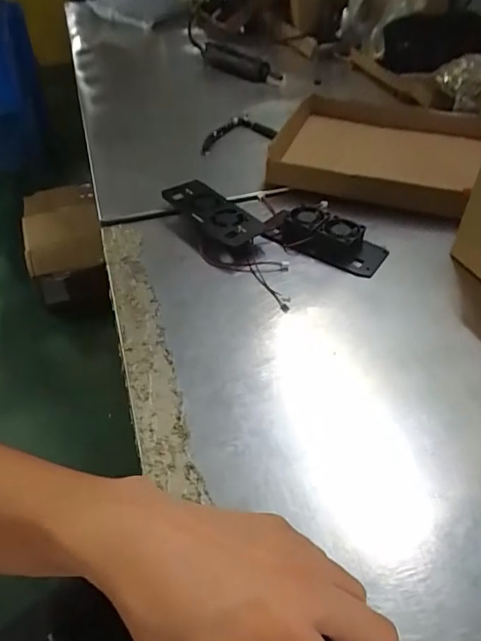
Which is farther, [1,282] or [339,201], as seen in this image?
[1,282]

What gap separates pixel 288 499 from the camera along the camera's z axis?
11.92 inches

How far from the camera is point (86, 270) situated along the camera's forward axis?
1513 millimetres

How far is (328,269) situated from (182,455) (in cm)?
24.9

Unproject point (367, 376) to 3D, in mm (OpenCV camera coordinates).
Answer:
(103, 45, 376)

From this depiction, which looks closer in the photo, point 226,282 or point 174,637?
point 174,637

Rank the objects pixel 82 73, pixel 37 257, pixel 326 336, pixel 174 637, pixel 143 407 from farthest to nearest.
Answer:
pixel 37 257
pixel 82 73
pixel 326 336
pixel 143 407
pixel 174 637

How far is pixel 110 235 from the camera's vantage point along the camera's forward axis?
531 mm

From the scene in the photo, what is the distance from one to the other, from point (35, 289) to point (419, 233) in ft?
4.659

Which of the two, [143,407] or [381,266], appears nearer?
[143,407]

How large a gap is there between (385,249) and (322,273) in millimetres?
85

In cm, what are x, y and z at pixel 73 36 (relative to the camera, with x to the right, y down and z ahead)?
(-44.8, -76.1, 124.6)

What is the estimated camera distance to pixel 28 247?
5.127 feet

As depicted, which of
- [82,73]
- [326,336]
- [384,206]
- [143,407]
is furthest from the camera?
[82,73]

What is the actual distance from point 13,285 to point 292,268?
1435 mm

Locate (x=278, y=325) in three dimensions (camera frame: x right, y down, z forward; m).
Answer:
(0.034, 0.005, 0.420)

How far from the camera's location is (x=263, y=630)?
0.179m

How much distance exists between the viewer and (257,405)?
1.185 ft

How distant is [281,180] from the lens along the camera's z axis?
57.6cm

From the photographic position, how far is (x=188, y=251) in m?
0.503

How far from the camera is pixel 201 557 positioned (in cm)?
19.8

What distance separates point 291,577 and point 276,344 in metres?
0.220

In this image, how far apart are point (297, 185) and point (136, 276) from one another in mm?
235
